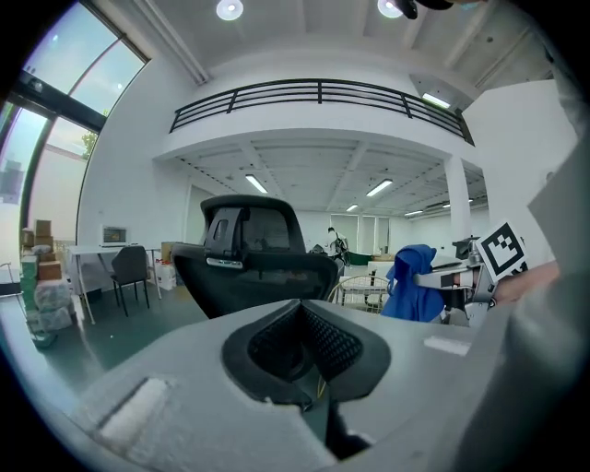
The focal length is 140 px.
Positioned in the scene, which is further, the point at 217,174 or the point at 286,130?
the point at 217,174

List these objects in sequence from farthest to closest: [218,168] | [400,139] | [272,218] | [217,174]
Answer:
[217,174], [218,168], [400,139], [272,218]

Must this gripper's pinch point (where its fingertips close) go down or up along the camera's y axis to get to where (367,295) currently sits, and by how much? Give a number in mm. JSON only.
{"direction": "down", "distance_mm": 709}

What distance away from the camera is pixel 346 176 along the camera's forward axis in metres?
3.02

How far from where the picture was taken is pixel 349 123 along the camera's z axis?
1.42 metres

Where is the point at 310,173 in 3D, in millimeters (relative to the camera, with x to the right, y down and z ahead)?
(336, -1490, 3305)

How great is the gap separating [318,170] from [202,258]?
3232 mm

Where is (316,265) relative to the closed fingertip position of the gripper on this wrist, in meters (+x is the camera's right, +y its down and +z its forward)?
(0.038, 0.019, 0.204)

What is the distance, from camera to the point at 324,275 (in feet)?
1.08

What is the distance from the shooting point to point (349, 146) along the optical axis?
2.06m

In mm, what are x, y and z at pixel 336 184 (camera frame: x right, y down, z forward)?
(1164, -1412, 3833)

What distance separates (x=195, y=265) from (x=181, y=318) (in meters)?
1.75

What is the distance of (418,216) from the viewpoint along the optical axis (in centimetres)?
519.1

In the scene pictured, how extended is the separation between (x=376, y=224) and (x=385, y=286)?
4.83 m

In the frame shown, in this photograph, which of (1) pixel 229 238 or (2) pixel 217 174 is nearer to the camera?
(1) pixel 229 238

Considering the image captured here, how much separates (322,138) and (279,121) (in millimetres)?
781

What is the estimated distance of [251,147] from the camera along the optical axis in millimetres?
2165

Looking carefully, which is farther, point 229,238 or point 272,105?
point 272,105

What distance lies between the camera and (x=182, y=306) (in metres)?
1.56

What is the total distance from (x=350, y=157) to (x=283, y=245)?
272.1 cm

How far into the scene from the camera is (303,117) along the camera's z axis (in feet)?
4.88

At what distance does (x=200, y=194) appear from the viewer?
346.6 cm

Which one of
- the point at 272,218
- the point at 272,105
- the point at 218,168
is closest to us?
the point at 272,218

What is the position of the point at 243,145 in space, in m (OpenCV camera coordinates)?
(-0.849, -1.424, 1.949)

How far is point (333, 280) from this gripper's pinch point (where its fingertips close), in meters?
0.25

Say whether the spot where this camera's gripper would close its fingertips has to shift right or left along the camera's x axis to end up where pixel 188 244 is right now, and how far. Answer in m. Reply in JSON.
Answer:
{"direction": "left", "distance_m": 0.304}

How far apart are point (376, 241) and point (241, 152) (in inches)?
226.78
